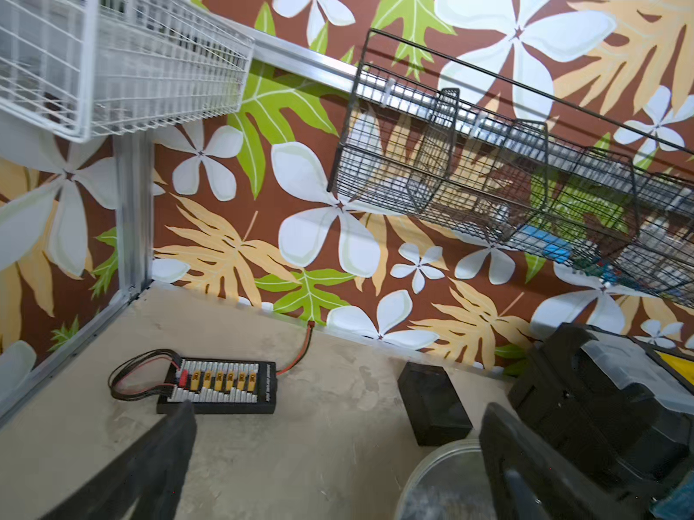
Question: Roughly how far is the charger board at (217, 387) from pixel (269, 281) in the actual scene? A rough figure will do. Tell me briefly.
Answer: About 21 cm, straight-line.

Question: I'd like the distance from the camera to pixel (451, 341). A rough figure will do. Tell me briefly.
Answer: About 61 cm.

Question: In this image, which is closer: pixel (391, 138) or pixel (197, 222)? Tell me briefly.
Answer: Going with pixel (391, 138).

Question: Camera distance of the charger board at (217, 387)? A rough figure will do. Tell me briefly.
Answer: It's roughly 38 cm from the lens.

